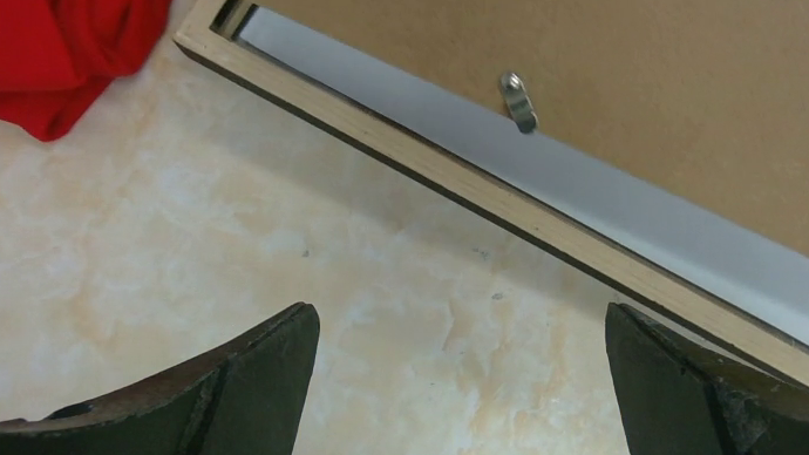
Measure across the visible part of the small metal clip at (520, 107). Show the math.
Actual size ≈ 2.2 cm
Opposite edges: (506, 72), (530, 131)
Apparent size = √((530 − 506)² + (131 − 72)²) = 64 px
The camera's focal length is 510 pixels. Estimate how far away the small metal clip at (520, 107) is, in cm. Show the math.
Depth = focal length × actual size ÷ apparent size = 510 × 2.2 ÷ 64 = 17.5 cm
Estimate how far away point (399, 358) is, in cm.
27.7
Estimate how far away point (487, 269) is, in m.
0.286
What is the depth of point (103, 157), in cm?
28.2
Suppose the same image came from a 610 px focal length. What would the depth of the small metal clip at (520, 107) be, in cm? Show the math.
Depth = focal length × actual size ÷ apparent size = 610 × 2.2 ÷ 64 = 21.0 cm
